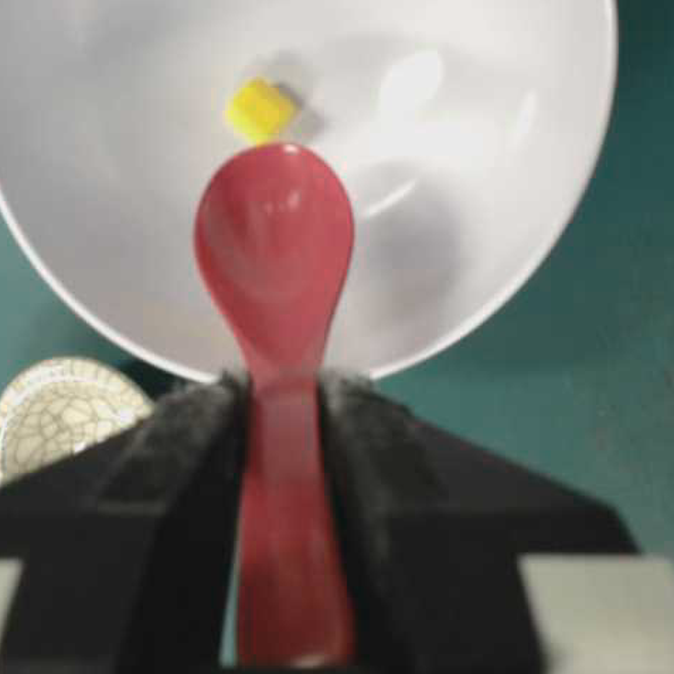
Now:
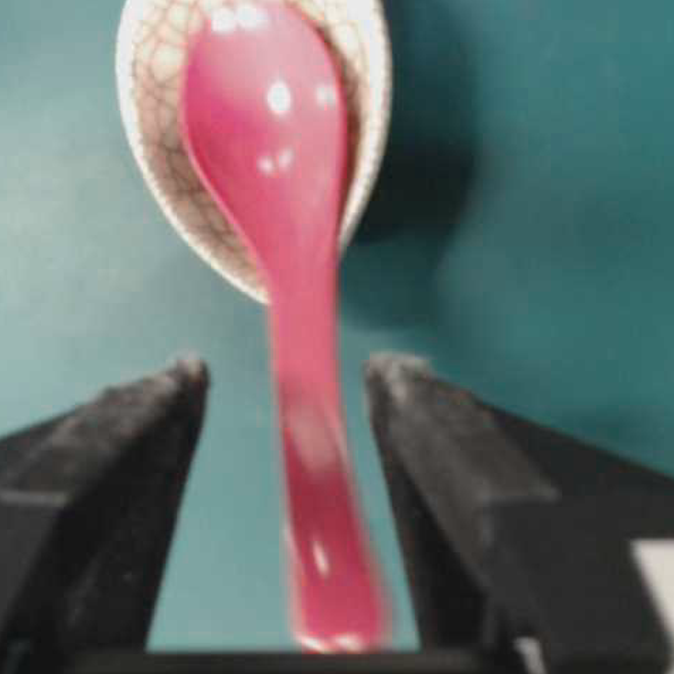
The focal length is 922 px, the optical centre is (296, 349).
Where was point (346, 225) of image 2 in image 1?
moved
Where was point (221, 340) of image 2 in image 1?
hidden
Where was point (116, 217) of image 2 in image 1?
hidden
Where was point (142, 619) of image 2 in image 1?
on the gripper
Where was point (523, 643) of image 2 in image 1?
on the gripper
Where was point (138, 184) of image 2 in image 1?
hidden
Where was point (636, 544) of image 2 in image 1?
on the gripper
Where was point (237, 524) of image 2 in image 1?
out of view
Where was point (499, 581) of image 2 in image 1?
on the gripper
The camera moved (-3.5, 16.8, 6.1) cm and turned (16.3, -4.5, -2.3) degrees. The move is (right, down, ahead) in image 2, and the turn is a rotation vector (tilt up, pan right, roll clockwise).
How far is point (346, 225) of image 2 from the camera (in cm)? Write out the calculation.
In image 1: it moved, so can't triangulate
Depth ≈ 18.7 cm
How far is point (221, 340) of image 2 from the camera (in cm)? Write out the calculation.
In image 1: hidden, so can't triangulate
Depth ≈ 22.1 cm
